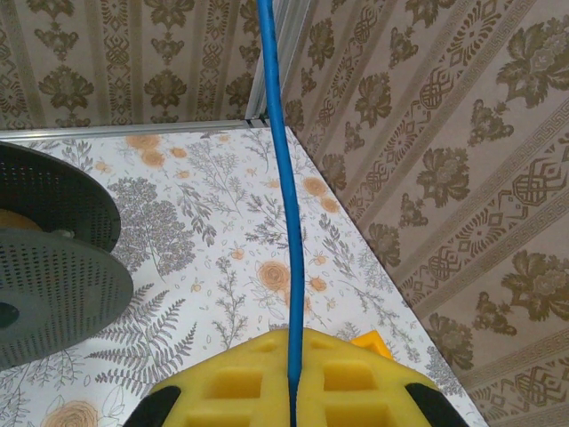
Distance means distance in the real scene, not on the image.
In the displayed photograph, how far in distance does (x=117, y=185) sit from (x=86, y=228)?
0.569 ft

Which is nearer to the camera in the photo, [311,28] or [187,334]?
[187,334]

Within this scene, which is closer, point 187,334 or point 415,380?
point 415,380

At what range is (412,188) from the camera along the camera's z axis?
421 millimetres

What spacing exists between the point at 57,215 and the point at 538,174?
39.9cm

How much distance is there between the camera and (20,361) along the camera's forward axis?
0.28 meters

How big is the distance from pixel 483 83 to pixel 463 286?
8.33 inches

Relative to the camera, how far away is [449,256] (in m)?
0.39

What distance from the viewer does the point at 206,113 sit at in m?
0.65

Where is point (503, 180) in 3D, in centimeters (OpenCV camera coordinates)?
(20.6, -3.1, 32.7)

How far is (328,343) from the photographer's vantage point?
0.260ft

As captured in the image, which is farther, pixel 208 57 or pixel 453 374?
pixel 208 57

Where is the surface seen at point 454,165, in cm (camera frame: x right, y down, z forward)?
(17.9, -5.1, 36.8)

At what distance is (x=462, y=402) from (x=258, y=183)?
37.7 centimetres

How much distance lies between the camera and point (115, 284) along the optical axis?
0.25 metres

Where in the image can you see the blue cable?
[292, 222]

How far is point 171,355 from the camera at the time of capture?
0.33 m

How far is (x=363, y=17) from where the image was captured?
0.44 m
